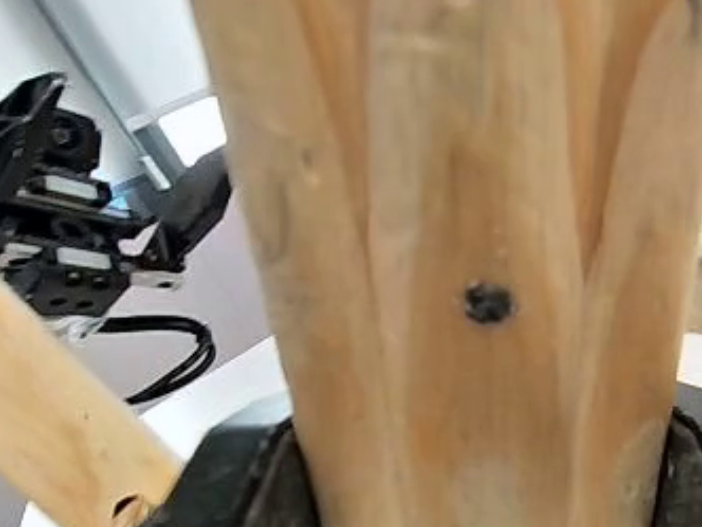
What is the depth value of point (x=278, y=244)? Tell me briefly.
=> The camera is 0.068 metres from point (x=278, y=244).
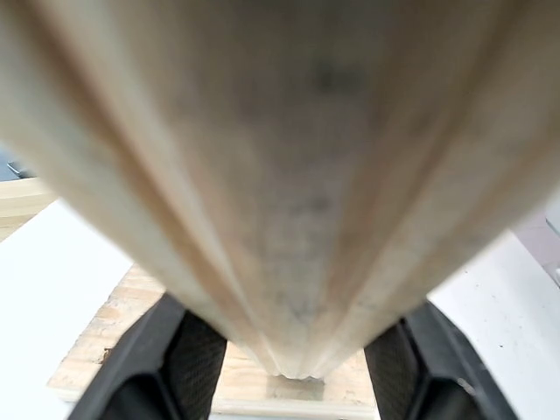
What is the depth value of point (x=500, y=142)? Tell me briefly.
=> The camera is 0.038 metres from point (x=500, y=142).
